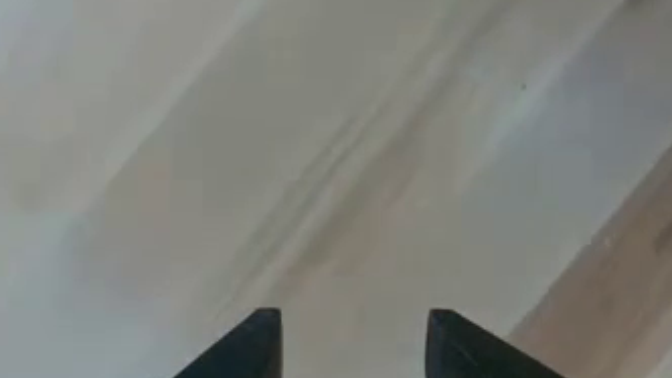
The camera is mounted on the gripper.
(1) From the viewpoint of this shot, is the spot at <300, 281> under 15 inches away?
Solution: Yes
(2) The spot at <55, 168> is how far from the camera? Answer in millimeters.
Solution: Roughly 216 millimeters.
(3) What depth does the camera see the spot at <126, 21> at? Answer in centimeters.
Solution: Looks like 22.0 centimeters.
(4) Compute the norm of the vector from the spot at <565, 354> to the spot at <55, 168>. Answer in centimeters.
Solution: Best guess: 18.2 centimeters.
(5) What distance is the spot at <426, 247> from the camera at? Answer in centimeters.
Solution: Depth: 22.0 centimeters.
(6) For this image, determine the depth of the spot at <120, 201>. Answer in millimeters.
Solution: The camera is 216 millimeters from the spot at <120, 201>.
